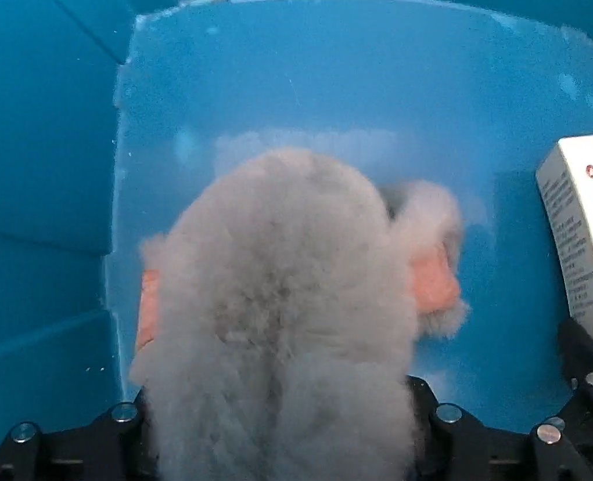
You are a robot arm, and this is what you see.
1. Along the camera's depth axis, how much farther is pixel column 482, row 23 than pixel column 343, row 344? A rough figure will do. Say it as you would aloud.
eight centimetres
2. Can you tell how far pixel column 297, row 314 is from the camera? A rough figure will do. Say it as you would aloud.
nine centimetres
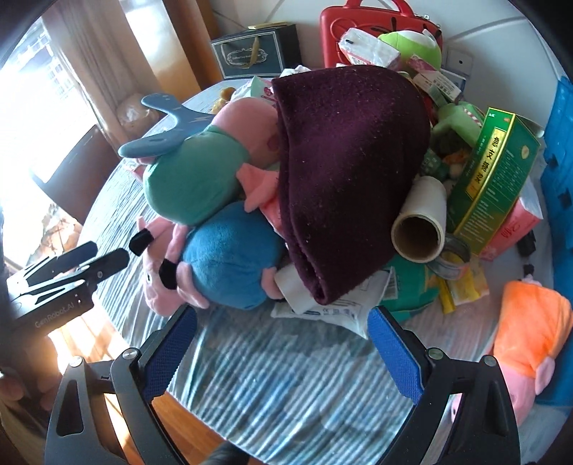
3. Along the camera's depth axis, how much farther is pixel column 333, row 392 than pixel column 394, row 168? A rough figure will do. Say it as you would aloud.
three centimetres
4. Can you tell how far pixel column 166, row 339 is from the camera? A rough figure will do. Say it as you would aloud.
eight centimetres
